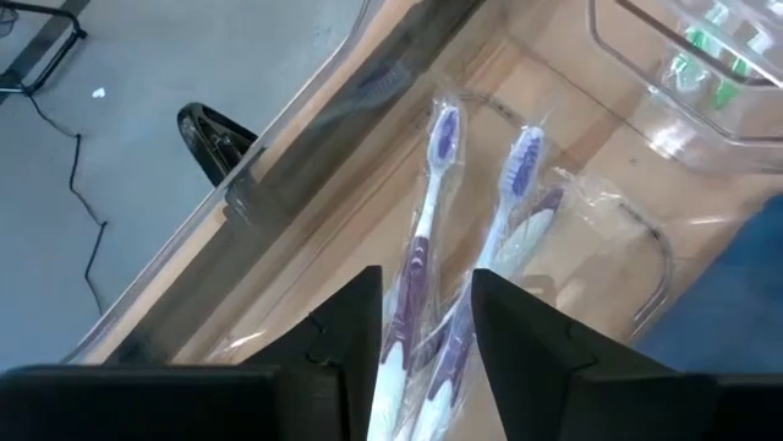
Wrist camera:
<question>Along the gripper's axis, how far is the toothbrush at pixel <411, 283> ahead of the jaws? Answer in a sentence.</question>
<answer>The approach depth from the fingertips to the toothbrush at pixel <411, 283> is about 62 millimetres.</answer>
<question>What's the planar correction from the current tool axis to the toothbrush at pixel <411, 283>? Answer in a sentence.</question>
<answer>To center the toothbrush at pixel <411, 283> on the tool axis, the gripper moves 3 millimetres to the left and 30 millimetres down.</answer>
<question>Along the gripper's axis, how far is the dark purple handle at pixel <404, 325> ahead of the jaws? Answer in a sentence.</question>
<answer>The approach depth from the fingertips to the dark purple handle at pixel <404, 325> is about 51 millimetres.</answer>
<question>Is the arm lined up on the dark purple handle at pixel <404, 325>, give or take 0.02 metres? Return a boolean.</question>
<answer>False</answer>
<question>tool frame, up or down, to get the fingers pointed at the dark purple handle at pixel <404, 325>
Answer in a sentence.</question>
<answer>To aim directly at the dark purple handle at pixel <404, 325>, the end effector must shift, in its own frame, down.</answer>
